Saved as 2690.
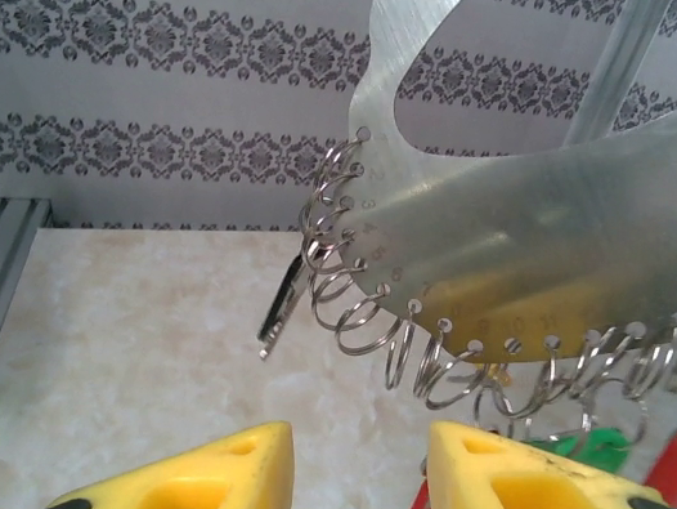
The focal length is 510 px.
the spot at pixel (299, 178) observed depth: 68.8 centimeters
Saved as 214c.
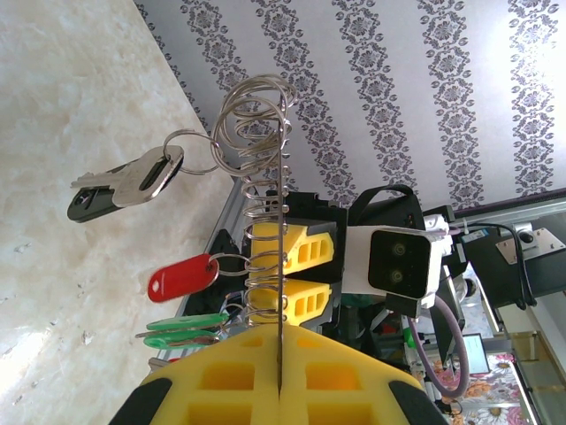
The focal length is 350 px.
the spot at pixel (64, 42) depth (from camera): 43.1 centimeters
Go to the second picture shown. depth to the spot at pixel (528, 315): 403.5 centimeters
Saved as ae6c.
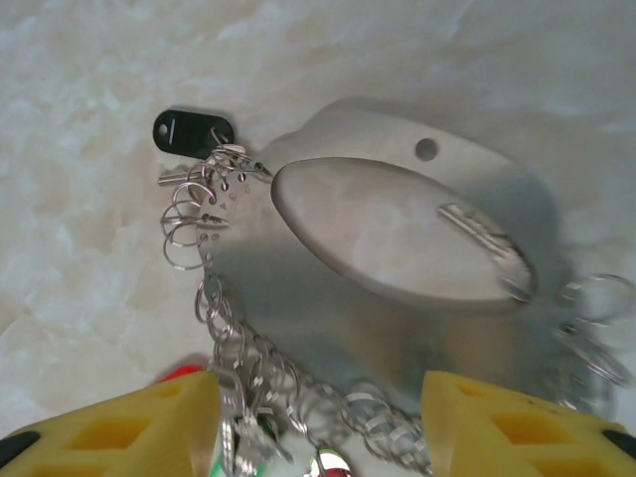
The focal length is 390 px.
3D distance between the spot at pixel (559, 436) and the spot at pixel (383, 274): 10.5 centimeters
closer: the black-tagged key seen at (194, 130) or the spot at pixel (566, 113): the spot at pixel (566, 113)
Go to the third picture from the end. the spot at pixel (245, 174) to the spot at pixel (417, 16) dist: 55.6 centimeters
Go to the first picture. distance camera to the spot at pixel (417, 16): 12.8 centimeters
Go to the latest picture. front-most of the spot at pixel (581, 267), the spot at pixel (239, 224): the spot at pixel (581, 267)
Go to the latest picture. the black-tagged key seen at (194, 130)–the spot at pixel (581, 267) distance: 18.2 centimeters
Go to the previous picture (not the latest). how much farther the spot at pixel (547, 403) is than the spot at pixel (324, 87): 296.9 centimeters
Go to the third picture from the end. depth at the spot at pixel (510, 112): 71.6 centimeters
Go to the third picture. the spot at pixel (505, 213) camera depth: 15.3 centimeters
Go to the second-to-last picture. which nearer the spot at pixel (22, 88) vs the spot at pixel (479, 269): the spot at pixel (22, 88)
